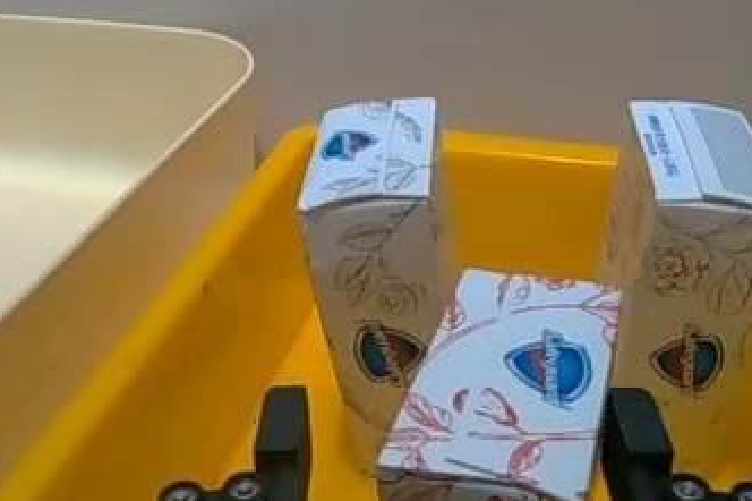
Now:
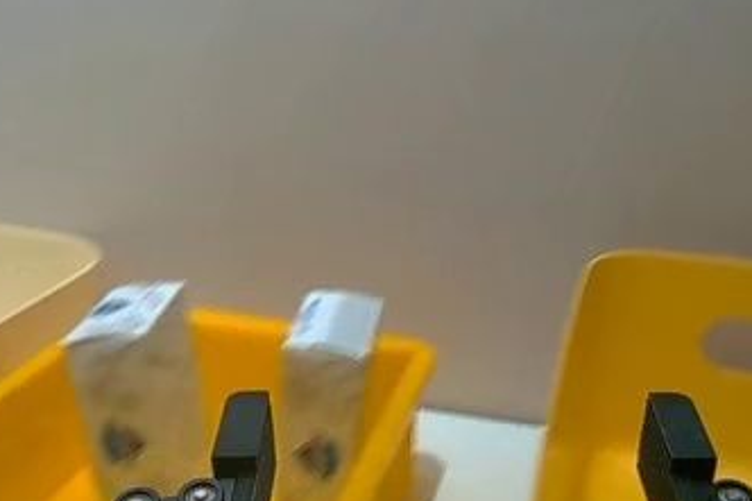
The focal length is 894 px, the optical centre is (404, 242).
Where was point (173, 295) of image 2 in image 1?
[432, 122]
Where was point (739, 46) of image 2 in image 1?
out of view
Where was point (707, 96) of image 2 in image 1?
out of view
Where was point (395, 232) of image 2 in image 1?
[685, 2]
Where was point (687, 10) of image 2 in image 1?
out of view
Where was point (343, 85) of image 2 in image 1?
out of view
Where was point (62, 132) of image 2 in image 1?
out of view
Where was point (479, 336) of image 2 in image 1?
out of view
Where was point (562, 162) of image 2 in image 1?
out of view
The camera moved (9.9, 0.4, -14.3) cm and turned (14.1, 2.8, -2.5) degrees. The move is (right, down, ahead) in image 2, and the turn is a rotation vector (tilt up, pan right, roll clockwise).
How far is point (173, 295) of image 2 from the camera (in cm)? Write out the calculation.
Same point in image 1: (432, 122)
Lens distortion: small
With the camera's turn undone = (432, 122) rotated by (-14.1, -2.8, 2.5) degrees = (388, 344)
Shift in x = 388 - 173 = 215 px
Pixels from centre = 388 - 404 = -16 px
Depth = (focal length * move right - pixels from centre * move ahead) / shift = (894 * 9.9 - (-16) * (-14.3)) / 215 = (8850.6 - 228.8) / 215 = 8621.8 / 215 = 40.1 cm
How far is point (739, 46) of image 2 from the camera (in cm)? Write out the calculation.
Same point in image 1: out of view, so can't triangulate
Depth by eye ~ 43.1 cm
